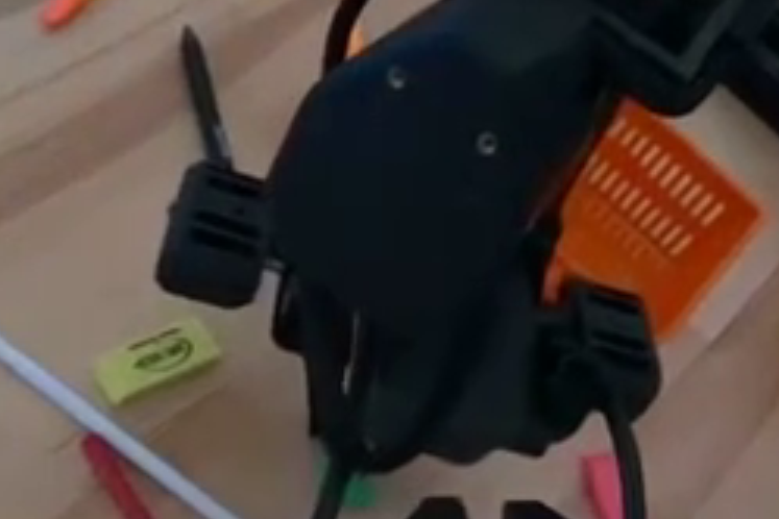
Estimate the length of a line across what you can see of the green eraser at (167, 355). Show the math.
Real size ≈ 4.7 cm
Endpoints: (102, 384), (211, 337)
Size in the image = sqrt((211 - 102)^2 + (384 - 337)^2) = 119 px
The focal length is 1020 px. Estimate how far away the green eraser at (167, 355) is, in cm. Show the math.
Depth = focal length * real size / size in the image = 1020 * 4.7 / 119 = 40.3 cm
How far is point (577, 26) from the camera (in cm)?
23.7
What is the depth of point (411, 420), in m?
0.298
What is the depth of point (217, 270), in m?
0.330
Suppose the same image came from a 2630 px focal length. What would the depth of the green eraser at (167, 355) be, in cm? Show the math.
Depth = focal length * real size / size in the image = 2630 * 4.7 / 119 = 103.9 cm
